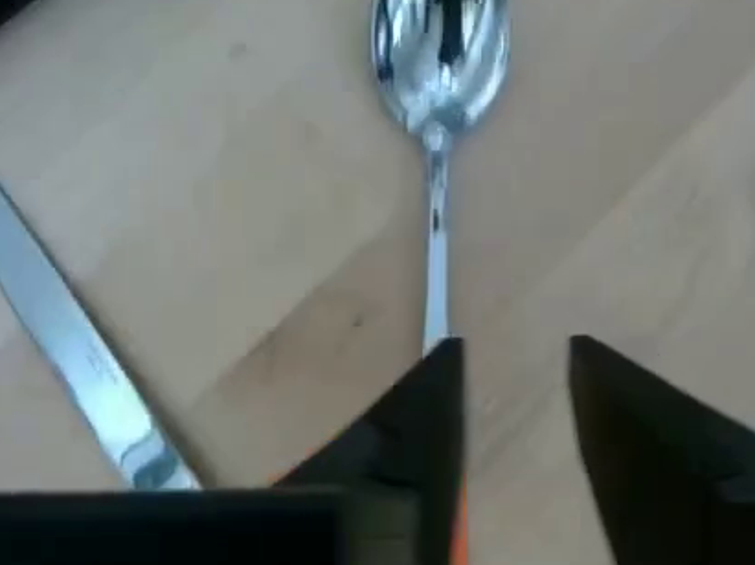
Looking through the gripper camera, what's the vertical distance between the gripper's aim line and the knife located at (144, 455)? (in cm) Leave out the unit. Use signs: + is up. -5.7
distance left right from fingers to the knife? (in cm) Leave out the unit. Use signs: + is left. +9.9
I'd like the distance from the camera to the knife. (in cm) Leave out the unit. 16.8
